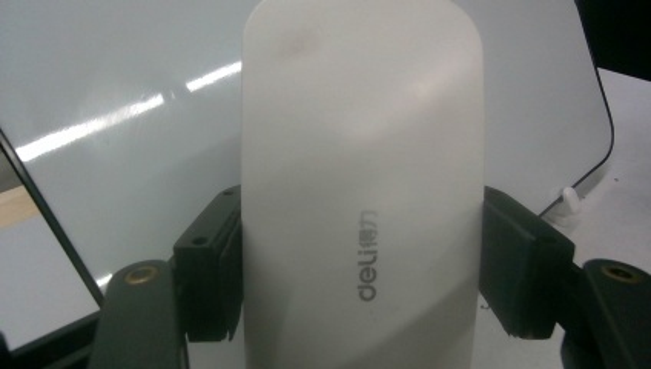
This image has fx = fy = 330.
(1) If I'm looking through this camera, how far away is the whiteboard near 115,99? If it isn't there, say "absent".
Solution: Approx. 139 mm
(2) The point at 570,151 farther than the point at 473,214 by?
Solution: Approx. 187 mm
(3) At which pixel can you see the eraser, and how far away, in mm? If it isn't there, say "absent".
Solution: 361,191, 80 mm
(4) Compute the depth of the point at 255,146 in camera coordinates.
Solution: Approx. 80 mm
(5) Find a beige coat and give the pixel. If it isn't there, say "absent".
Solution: absent
